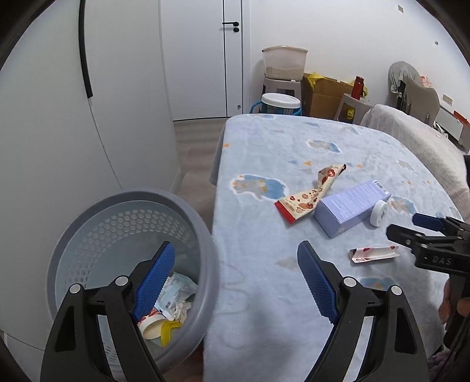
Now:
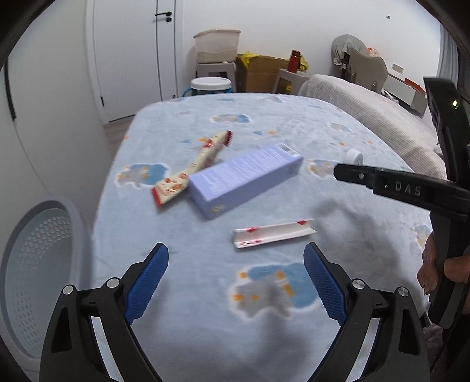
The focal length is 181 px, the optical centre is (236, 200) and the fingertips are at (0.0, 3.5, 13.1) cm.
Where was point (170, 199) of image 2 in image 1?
[301, 216]
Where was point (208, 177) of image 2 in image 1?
[336, 203]
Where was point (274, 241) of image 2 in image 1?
[375, 260]
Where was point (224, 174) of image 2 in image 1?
[346, 202]
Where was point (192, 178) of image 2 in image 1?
[323, 201]
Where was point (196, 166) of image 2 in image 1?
[323, 190]
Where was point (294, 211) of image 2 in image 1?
[385, 238]
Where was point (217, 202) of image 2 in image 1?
[343, 225]
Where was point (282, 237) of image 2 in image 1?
[380, 257]
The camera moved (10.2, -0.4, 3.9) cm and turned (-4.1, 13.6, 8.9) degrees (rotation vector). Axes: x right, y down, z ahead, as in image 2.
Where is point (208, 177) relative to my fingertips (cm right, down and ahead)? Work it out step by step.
In image 1: (336, 203)
Lens distortion: too large to triangulate
Estimated depth ≈ 18.9 cm
Right of the camera = (x - centre x) × depth / focal length = (208 - 236) × 18.9 / 181 = -2.9 cm
Down from the camera = (y - centre y) × depth / focal length = (177 - 200) × 18.9 / 181 = -2.4 cm
From the fingertips = (right, down, depth) - fingertips = (-2.9, -2.4, 18.9) - (0.0, 3.5, 13.1) = (-2.9, -5.9, 5.8) cm
Between the fingers? no
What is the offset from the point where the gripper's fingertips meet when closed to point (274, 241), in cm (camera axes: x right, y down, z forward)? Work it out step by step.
In image 1: (375, 260)
Lens distortion: too large to triangulate
Estimated depth ≈ 17.8 cm
Right of the camera ≈ 3.9 cm
Down from the camera ≈ 4.1 cm
From the fingertips = (right, down, depth) - fingertips = (3.9, 4.1, 17.8) - (0.0, 3.5, 13.1) = (3.9, 0.6, 4.7) cm
Between the fingers? no
